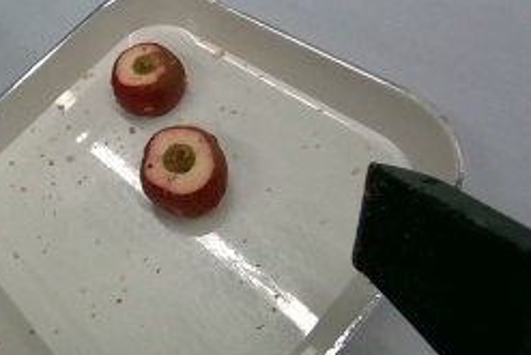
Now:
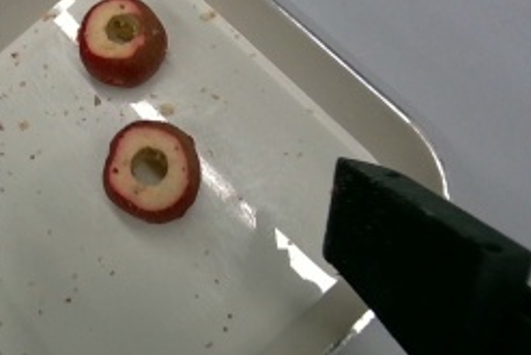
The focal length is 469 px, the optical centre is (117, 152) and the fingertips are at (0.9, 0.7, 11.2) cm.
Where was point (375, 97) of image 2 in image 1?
[374, 83]
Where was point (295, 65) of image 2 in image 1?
[298, 74]
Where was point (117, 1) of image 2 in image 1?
[139, 46]
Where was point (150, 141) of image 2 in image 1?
[178, 139]
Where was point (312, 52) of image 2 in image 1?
[311, 61]
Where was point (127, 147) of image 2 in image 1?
[158, 146]
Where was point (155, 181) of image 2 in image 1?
[185, 170]
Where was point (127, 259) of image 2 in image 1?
[171, 256]
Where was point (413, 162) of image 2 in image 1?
[427, 137]
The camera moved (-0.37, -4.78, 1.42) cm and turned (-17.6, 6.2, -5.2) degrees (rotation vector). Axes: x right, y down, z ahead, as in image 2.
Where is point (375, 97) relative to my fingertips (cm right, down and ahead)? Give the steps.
Same point in image 1: (374, 83)
Lens distortion: small
With the camera's turn undone = (374, 83) rotated by (17.6, -6.2, 5.2) degrees = (342, -44)
Shift in y = -44 - 97 = -141 px
Pixels from centre = -44 - 152 = -196 px
Depth = (focal length * move down - pixels from centre * move ahead) / shift = (469 * (-4.78) - (-196) * 1.42) / (-141) = (-2241.82 - (-278.32)) / (-141) = -1963.5 / (-141) = 13.9 cm
Right of the camera = (x - centre x) * depth / focal length = (375 - 117) * 13.9 / 469 = 7.6 cm
Down from the camera = (y - centre y) * depth / focal length = (97 - 152) * 13.9 / 469 = -1.6 cm
From the fingertips = (right, down, depth) - fingertips = (7.6, -1.6, 13.9) - (0.9, 0.7, 11.2) = (6.7, -2.3, 2.7) cm
Would closing now pinch that exact spot? no
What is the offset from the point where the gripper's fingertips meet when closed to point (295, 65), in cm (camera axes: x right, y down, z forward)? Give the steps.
Same point in image 1: (298, 74)
Lens distortion: small
With the camera's turn undone = (298, 74) rotated by (17.6, -6.2, 5.2) degrees = (270, -65)
Shift in y = -65 - 65 = -130 px
Pixels from centre = -65 - 152 = -217 px
Depth = (focal length * move down - pixels from centre * move ahead) / shift = (469 * (-4.78) - (-217) * 1.42) / (-130) = (-2241.82 - (-308.14)) / (-130) = -1933.68 / (-130) = 14.9 cm
Right of the camera = (x - centre x) * depth / focal length = (295 - 117) * 14.9 / 469 = 5.7 cm
Down from the camera = (y - centre y) * depth / focal length = (65 - 152) * 14.9 / 469 = -2.8 cm
From the fingertips = (right, down, depth) - fingertips = (5.7, -2.8, 14.9) - (0.9, 0.7, 11.2) = (4.8, -3.5, 3.7) cm
Would closing now pinch that exact spot? no
